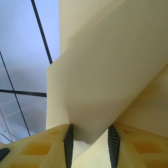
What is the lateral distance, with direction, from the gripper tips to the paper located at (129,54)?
Right by 1.5 centimetres
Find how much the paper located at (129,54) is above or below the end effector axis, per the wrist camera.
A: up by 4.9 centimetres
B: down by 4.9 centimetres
A: up by 4.9 centimetres
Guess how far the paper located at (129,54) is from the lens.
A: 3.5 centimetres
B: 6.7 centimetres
B: 6.7 centimetres
